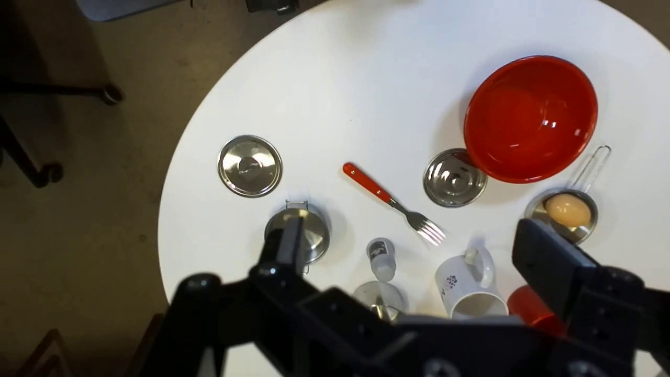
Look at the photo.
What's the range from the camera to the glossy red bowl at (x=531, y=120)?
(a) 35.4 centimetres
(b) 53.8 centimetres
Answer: (b)
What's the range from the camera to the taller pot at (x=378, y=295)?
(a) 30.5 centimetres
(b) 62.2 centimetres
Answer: (b)
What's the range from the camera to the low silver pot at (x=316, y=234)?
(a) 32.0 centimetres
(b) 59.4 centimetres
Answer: (b)
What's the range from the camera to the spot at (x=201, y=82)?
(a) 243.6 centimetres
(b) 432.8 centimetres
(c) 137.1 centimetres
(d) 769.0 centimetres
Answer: (c)
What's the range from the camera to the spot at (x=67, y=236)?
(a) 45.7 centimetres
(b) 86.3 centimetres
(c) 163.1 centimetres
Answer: (c)
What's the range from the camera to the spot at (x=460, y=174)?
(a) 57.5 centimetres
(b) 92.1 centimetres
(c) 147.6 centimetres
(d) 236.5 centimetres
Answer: (a)
